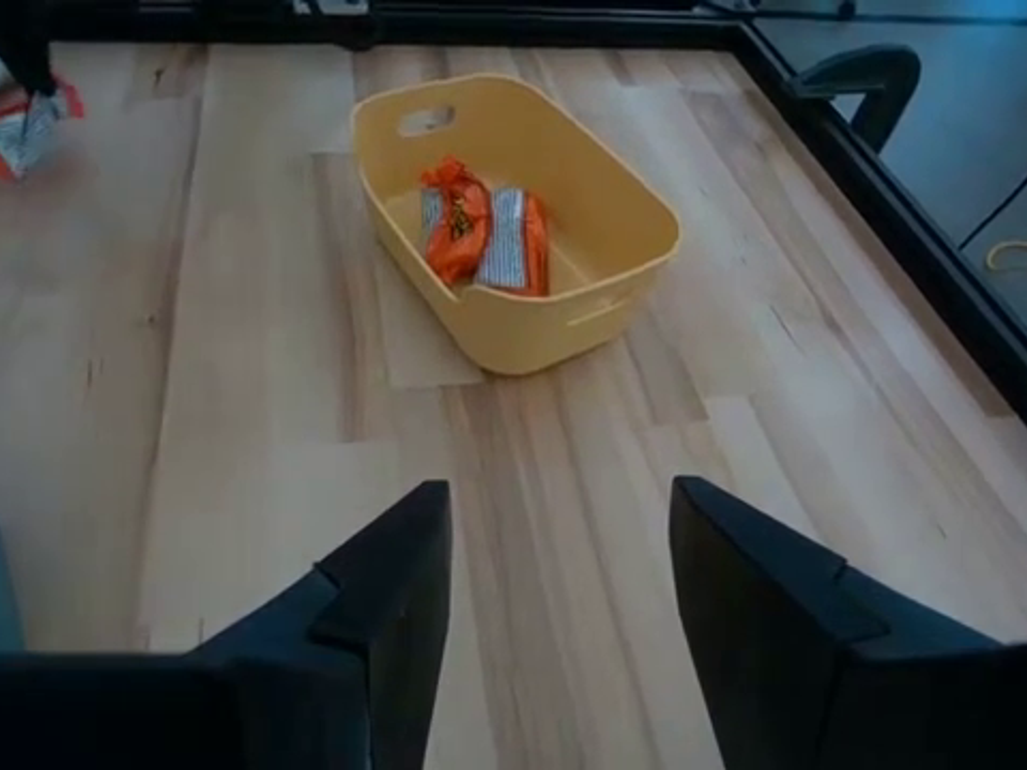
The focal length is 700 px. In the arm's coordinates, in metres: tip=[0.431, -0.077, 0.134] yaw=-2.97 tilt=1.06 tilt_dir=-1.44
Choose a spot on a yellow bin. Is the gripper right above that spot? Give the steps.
Yellow bin: at (508, 131)
Spot straight below the gripper: (473, 739)
Gap right in the image ~ 0.011 m
Gap up in the image ~ 0.277 m
Image right, in the arm's axes = (cos(yaw), sin(yaw)) = (cos(-2.97), sin(-2.97)) = (-0.985, -0.171)
Image up, in the arm's axes = (-sin(yaw), cos(yaw)) = (0.171, -0.985)
Move = gap right * image right + gap up * image up = 0.011 * (-0.985, -0.171) + 0.277 * (0.171, -0.985) = (0.037, -0.275) m
Target = tip + move = (0.431, -0.077) + (0.037, -0.275) = (0.468, -0.352) m
Distance to move = sqrt(0.037**2 + (-0.275)**2) = 0.277 m
Lined up (within 0.02 m)? 0.277 >= 0.02, so no
